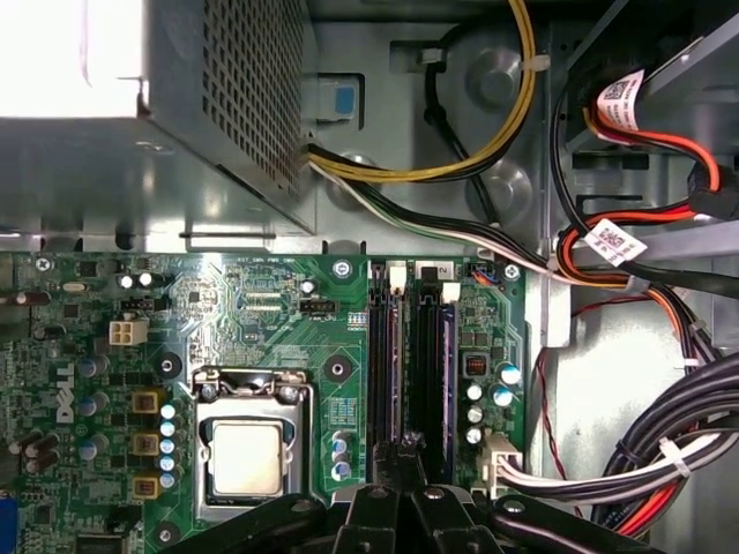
Prompt: which is deeper the surface at [505, 532] or the CPU socket at [248, 450]
Response: The CPU socket at [248, 450].

Prompt: Would you say the surface at [434, 219] lies more than 40 cm from where the camera is? Return a boolean.
Response: False

Prompt: Given 20 cm, is the surface at [617, 57] nearer the camera than that? Return a boolean.
Response: True

Prompt: Estimate depth: the surface at [318, 22].
Response: Approx. 21 cm.

Prompt: Guess how far the surface at [557, 347] is from the lens.
Response: Approx. 21 cm.

